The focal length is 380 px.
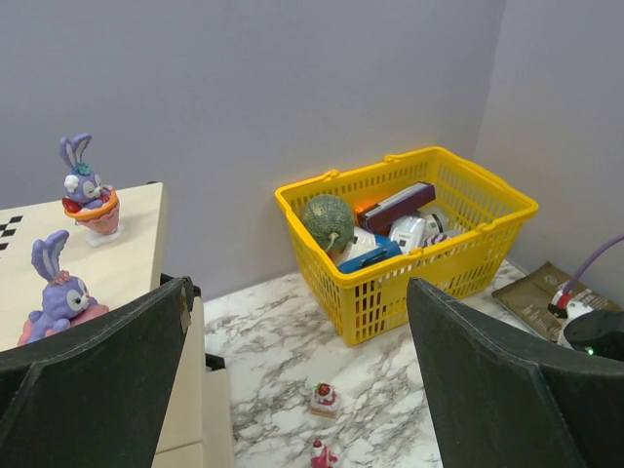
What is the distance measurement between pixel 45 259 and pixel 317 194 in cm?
65.0

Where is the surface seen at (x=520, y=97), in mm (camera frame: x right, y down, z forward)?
(469, -321, 862)

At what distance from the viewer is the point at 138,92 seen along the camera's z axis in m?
0.62

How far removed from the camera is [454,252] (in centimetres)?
71.1

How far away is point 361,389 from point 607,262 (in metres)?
0.58

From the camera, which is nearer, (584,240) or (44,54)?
(44,54)

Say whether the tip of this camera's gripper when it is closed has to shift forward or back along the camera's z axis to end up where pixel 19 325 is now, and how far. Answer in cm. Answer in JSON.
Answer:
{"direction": "forward", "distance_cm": 17.1}

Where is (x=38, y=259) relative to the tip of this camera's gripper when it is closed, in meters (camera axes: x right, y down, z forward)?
(-0.178, -0.005, 0.103)

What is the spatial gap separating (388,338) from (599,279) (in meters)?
0.48

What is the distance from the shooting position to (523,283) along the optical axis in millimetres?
860

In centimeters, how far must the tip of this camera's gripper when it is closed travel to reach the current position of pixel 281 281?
80.7

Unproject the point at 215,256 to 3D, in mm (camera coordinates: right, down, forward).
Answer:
(-223, 41, 862)

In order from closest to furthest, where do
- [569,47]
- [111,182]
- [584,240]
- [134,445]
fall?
[134,445]
[111,182]
[569,47]
[584,240]

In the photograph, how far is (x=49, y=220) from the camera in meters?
0.44

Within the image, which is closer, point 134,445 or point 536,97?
point 134,445

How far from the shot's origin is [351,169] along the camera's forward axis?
0.89 m

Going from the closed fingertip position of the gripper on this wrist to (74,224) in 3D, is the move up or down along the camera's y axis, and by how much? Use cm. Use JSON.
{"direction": "up", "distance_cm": 3.5}

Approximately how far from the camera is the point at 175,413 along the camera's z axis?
45.4cm

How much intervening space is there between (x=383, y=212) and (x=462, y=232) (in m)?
0.21

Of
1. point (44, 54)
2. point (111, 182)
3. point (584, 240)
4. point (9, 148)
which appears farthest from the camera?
point (584, 240)

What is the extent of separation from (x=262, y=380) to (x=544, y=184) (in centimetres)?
75.8

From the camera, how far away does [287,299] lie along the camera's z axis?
90.0cm

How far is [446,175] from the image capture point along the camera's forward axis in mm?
943

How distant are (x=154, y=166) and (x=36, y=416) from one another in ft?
2.26

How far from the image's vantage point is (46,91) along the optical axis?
563 millimetres

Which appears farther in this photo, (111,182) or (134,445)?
(111,182)

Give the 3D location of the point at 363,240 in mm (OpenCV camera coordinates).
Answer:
(107, 4, 841)
